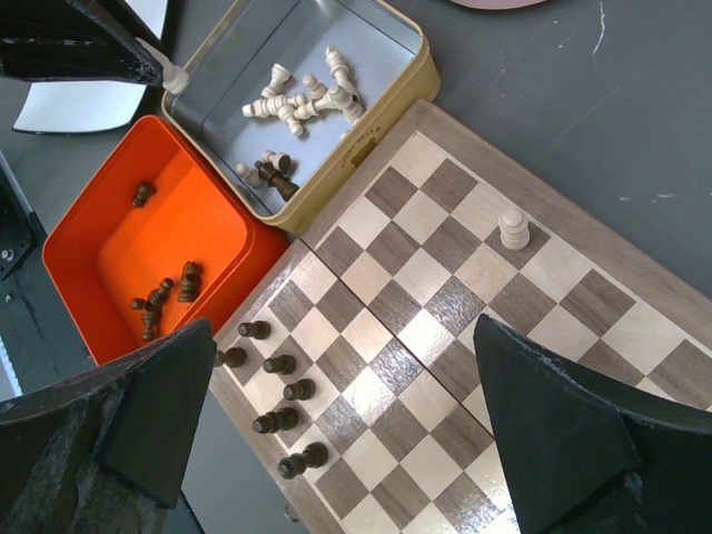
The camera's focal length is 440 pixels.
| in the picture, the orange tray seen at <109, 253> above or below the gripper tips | Above. |
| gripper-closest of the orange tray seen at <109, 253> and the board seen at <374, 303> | The board. |
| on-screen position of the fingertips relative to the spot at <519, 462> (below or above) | Above. |
